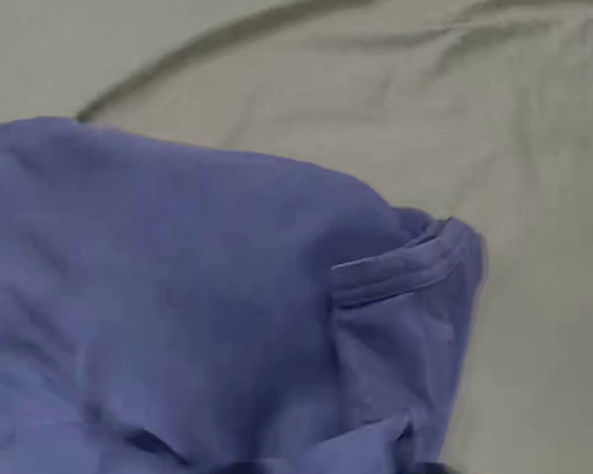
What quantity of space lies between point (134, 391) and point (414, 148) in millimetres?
201

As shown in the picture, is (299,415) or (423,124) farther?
(423,124)

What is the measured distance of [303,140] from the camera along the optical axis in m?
0.21

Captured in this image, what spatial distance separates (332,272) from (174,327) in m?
0.09

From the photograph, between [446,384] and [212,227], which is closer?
[446,384]

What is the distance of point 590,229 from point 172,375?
243 millimetres

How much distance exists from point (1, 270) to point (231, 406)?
14.6 centimetres

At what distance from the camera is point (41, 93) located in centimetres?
27.1

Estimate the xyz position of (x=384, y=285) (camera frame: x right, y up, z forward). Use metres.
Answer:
(0.044, -0.024, 0.189)

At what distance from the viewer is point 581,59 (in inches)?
11.14

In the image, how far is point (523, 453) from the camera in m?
0.12

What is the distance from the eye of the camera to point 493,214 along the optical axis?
0.605 feet

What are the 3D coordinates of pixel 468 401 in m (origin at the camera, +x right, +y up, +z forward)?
(0.070, -0.066, 0.137)

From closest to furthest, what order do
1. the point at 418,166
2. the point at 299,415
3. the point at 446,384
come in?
the point at 446,384
the point at 299,415
the point at 418,166

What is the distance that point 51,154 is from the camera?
0.735 ft

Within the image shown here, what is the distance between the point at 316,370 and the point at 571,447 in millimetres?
129

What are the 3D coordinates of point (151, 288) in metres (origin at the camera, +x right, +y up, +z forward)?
(-0.079, -0.026, 0.199)

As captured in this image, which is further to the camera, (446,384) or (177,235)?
(177,235)

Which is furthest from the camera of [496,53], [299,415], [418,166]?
[496,53]

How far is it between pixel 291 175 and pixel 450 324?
0.10 m

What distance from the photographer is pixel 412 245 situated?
0.571 feet

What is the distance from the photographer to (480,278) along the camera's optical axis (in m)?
0.16

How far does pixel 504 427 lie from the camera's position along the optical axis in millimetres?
129
